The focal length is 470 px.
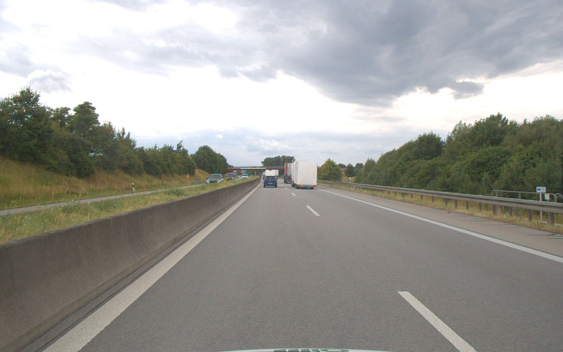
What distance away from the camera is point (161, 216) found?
10.2 metres

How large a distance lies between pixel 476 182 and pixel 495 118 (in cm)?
2305

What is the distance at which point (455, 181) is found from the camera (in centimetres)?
6316

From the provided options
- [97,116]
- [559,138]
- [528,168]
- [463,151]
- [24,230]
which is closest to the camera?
[24,230]

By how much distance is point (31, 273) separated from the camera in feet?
15.2

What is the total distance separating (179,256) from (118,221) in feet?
5.45

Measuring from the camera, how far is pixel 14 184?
123 feet

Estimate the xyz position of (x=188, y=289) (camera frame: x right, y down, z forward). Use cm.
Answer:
(-128, 147, 625)

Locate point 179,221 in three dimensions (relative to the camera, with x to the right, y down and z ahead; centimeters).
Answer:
(-266, 115, 1180)

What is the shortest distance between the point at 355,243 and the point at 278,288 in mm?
4764

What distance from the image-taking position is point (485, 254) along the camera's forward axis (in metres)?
9.31

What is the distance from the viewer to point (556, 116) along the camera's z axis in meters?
67.3

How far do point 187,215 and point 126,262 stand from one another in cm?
575

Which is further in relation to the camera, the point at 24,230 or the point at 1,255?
the point at 24,230

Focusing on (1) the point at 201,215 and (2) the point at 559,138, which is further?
(2) the point at 559,138

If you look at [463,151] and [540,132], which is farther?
[463,151]

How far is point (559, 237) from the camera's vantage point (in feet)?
39.8

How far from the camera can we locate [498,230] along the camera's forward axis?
1343 cm

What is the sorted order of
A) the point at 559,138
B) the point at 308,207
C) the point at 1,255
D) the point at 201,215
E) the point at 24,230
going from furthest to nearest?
the point at 559,138 > the point at 308,207 > the point at 201,215 > the point at 24,230 > the point at 1,255

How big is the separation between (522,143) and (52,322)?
229 ft

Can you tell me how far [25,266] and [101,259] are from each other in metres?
1.92

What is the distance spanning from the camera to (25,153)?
145 ft

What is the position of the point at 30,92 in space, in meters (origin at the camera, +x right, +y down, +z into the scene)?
(-24.77, -7.44, 45.95)
